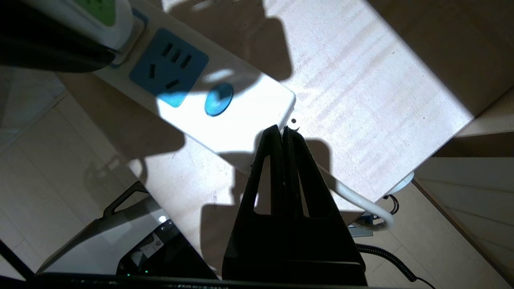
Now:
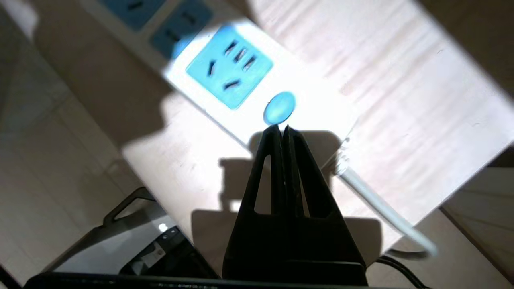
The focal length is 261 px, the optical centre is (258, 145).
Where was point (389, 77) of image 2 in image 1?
[347, 76]
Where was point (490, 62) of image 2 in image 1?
[437, 63]
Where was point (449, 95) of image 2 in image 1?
[401, 92]
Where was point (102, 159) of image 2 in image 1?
[102, 153]
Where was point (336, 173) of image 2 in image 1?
hidden
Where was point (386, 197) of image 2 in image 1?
[342, 182]
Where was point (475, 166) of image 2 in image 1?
[423, 155]
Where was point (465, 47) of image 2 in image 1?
[415, 49]
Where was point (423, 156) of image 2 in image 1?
[377, 146]
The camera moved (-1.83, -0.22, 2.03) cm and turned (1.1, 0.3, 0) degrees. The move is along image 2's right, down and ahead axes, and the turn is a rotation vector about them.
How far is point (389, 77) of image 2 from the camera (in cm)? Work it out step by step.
Match in image 1: (347, 76)
Lens distortion: small
With the camera's turn undone = (347, 76) rotated by (-1.1, -0.3, 0) degrees = (345, 81)
Shift in x = 345 − 389 = -44 px
Pixels from centre = 345 − 258 = 87 px
Depth = (focal length × move right − pixels from centre × move ahead) / shift = (261 × (-1.83) − 87 × 2.03) / (-44) = (-477.63 − 176.61) / (-44) = -654.24 / (-44) = 14.9 cm
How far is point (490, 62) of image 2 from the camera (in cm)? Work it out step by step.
Match in image 1: (437, 63)
Lens distortion: small
With the camera's turn undone = (437, 63) rotated by (-1.1, -0.3, 0) degrees = (434, 69)
Shift in x = 434 − 490 = -56 px
Pixels from centre = 434 − 258 = 176 px
Depth = (focal length × move right − pixels from centre × move ahead) / shift = (261 × (-1.83) − 176 × 2.03) / (-56) = (-477.63 − 357.28) / (-56) = -834.91 / (-56) = 14.9 cm
